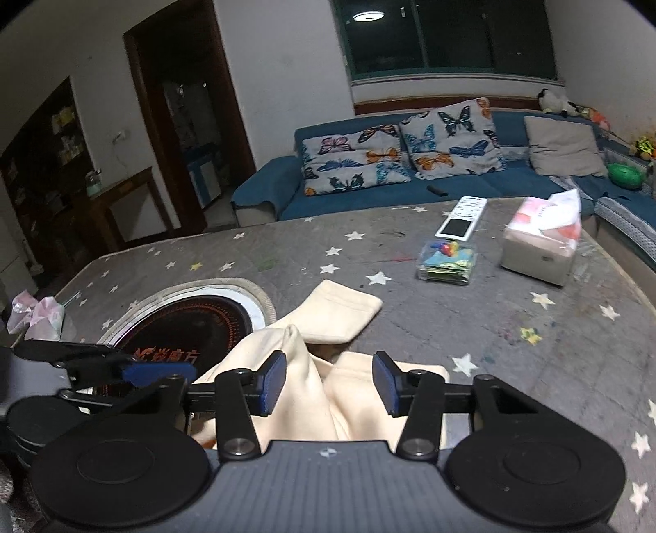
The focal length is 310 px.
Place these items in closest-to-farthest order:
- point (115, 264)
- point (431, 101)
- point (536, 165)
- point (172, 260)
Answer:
point (172, 260), point (115, 264), point (536, 165), point (431, 101)

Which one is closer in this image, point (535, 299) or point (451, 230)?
point (535, 299)

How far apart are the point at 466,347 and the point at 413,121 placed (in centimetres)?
178.2

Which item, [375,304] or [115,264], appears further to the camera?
[115,264]

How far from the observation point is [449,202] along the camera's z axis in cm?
51.7

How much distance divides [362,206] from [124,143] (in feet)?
7.30

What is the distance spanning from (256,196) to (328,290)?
1165 mm

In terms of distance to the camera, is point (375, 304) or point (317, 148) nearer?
point (375, 304)

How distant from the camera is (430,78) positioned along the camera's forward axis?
1920 millimetres

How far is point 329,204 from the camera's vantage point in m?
1.51

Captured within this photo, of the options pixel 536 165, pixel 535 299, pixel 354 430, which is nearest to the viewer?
pixel 354 430

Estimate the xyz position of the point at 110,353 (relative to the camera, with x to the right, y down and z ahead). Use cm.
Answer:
(-15.5, 5.0, 17.3)

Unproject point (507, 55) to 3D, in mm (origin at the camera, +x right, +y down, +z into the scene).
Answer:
(1625, -2073, 1810)

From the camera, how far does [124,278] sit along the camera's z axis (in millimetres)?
547

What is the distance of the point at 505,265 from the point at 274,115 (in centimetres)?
202.7

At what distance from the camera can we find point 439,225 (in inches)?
17.59

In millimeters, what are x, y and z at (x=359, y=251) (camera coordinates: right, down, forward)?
(44, -44, 426)

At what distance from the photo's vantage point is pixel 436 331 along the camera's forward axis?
0.28m

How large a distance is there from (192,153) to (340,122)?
77.59 inches

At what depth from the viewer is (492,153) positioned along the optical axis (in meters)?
1.56

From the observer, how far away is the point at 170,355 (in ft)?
1.08

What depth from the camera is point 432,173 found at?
1.60 m

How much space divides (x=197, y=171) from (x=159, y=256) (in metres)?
2.85
